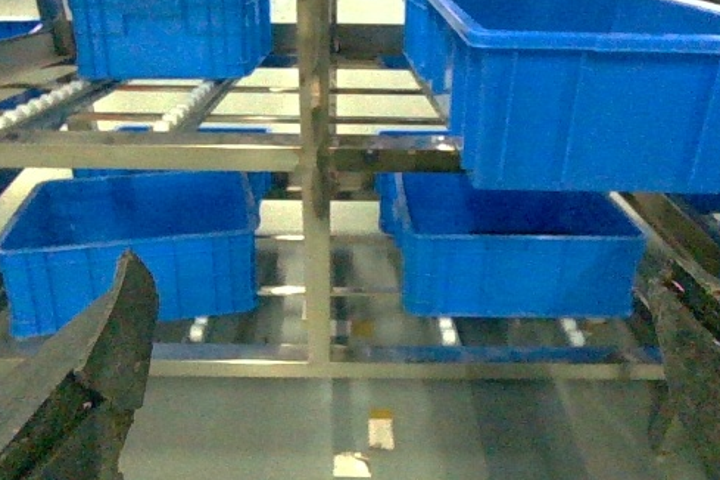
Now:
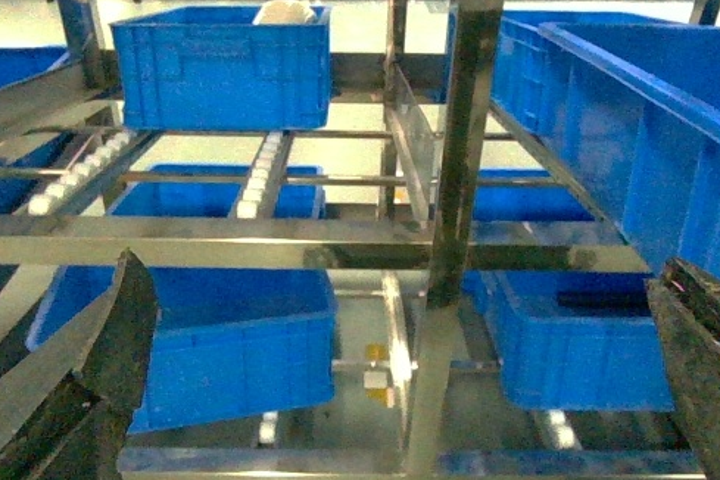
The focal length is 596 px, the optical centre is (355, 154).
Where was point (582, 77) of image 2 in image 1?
[440, 24]
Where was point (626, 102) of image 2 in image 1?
[450, 35]
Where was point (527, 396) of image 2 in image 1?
[418, 304]
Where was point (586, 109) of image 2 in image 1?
[444, 50]
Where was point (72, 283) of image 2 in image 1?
[37, 212]
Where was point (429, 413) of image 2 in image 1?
[319, 302]
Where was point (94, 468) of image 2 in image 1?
on the gripper
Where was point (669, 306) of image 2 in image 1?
on the gripper
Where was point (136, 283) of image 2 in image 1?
on the gripper
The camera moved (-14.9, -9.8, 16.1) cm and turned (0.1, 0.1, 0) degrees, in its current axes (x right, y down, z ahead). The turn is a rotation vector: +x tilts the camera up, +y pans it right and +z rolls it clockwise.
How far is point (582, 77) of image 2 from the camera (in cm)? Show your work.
In image 1: (440, 24)
Lens distortion: small
With the camera's turn undone = (440, 24) rotated by (-0.1, -0.1, 0) degrees = (439, 25)
Parallax in x = 439 - 582 = -143 px
Pixels from centre = 439 - 355 = 84 px
Depth = (focal length * move right - pixels from centre * move ahead) / parallax = (596 * (-14.9) - 84 * 16.1) / (-143) = (-8880.4 - 1352.4) / (-143) = -10232.8 / (-143) = 71.6 cm
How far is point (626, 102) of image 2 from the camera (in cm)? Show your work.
In image 1: (450, 35)
Lens distortion: small
With the camera's turn undone = (450, 35) rotated by (-0.1, -0.1, 0) degrees = (449, 36)
Parallax in x = 449 - 626 = -177 px
Pixels from centre = 449 - 355 = 94 px
Depth = (focal length * move right - pixels from centre * move ahead) / parallax = (596 * (-14.9) - 94 * 16.1) / (-177) = (-8880.4 - 1513.4) / (-177) = -10393.8 / (-177) = 58.7 cm
